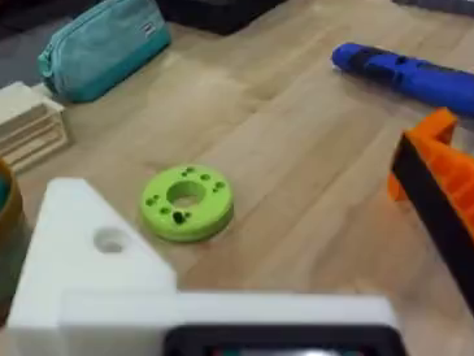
The teal pouch measures 11 centimeters across.
The camera sees the bright green disc at a depth of 46 centimeters.
Seen from the camera, of the blue screwdriver and the teal pouch the further one is the teal pouch.
Taking depth into account, the bright green disc at (186, 202) and the blue screwdriver at (424, 83) are 31 centimeters apart.
